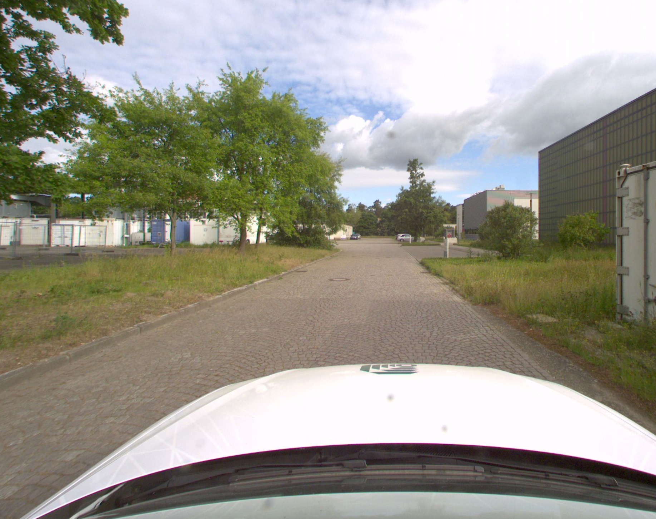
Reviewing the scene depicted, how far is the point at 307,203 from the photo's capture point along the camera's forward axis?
31.5 meters

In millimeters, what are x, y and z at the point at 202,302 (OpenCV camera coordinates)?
(-2681, 902, 8351)

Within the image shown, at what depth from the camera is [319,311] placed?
716cm

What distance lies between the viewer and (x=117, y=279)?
384 inches

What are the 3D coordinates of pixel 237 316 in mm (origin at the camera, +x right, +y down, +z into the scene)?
(-1696, 1083, 7303)

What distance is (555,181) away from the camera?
3049cm

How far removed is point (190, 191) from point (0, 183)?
1036 cm

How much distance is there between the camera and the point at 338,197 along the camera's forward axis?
2717 cm

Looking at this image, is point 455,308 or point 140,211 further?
point 140,211

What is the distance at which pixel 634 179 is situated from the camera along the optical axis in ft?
15.2

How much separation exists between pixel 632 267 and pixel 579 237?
11.2 meters

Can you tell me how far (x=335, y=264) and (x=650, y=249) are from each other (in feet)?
50.4

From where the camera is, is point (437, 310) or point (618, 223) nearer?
point (618, 223)

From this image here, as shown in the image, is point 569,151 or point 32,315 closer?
point 32,315

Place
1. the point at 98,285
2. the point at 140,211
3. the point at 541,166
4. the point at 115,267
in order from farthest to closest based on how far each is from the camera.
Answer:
the point at 541,166 → the point at 140,211 → the point at 115,267 → the point at 98,285

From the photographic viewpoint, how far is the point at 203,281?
978cm

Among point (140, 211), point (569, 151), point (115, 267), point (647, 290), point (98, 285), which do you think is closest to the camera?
point (647, 290)

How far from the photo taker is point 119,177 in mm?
15612

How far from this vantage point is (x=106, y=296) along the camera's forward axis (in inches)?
312

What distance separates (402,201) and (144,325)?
50.8m

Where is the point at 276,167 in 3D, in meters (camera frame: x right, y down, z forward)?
(-2.83, -5.39, 20.74)

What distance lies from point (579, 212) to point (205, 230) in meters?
34.8

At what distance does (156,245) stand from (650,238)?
40.8m
